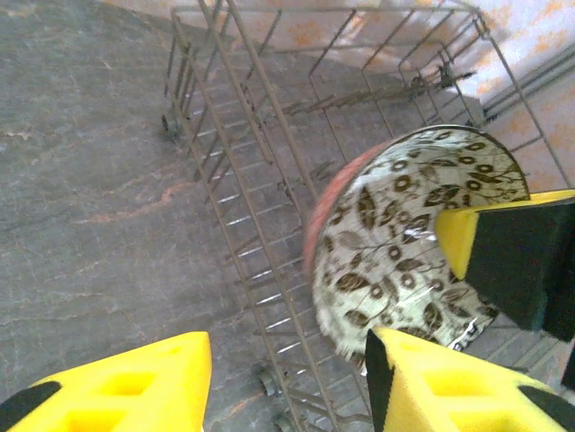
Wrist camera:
1. Give the two-axis move, ignoring depth, that centers the gripper on the small wheel at (266, 377). Give it in cm. Format: JSON Positive means left and down.
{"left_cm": 2.4, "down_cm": 27.1}
2. Determine the axial distance between the fingertips and the small wheel at (266, 377). Give it in cm. Format: JSON
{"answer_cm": 21.5}
